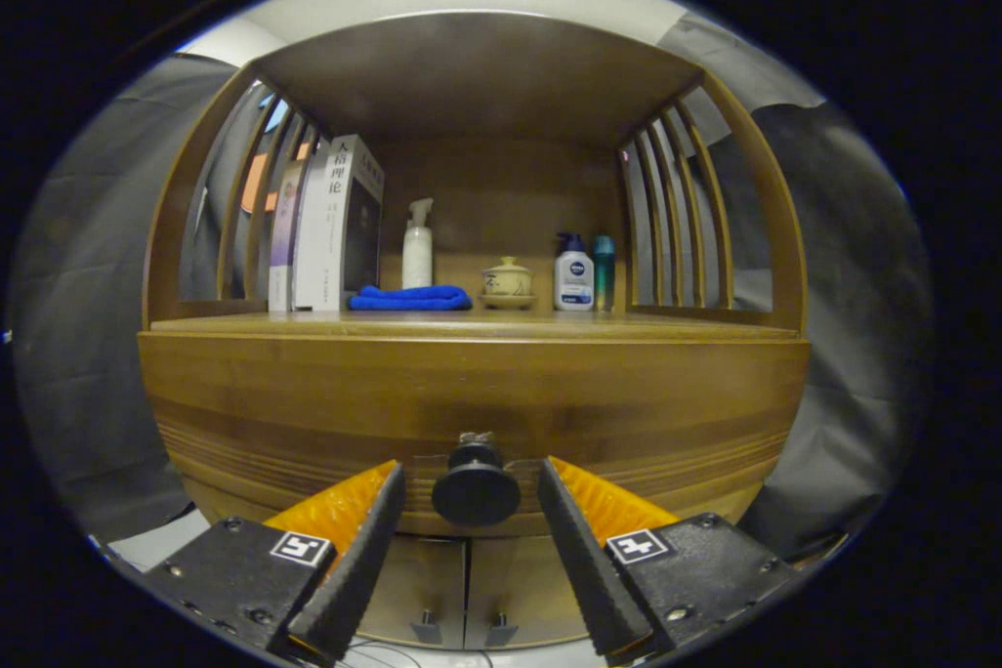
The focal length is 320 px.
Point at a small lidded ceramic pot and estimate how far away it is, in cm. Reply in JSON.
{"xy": [507, 280], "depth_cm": 41.7}
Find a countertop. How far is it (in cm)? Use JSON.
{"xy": [466, 324], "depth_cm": 15.7}
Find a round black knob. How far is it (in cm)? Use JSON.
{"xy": [476, 490], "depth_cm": 10.8}
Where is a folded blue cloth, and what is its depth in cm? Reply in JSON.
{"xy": [413, 299], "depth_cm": 35.3}
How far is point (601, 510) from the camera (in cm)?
9.0
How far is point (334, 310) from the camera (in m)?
0.331
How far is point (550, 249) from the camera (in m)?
0.479
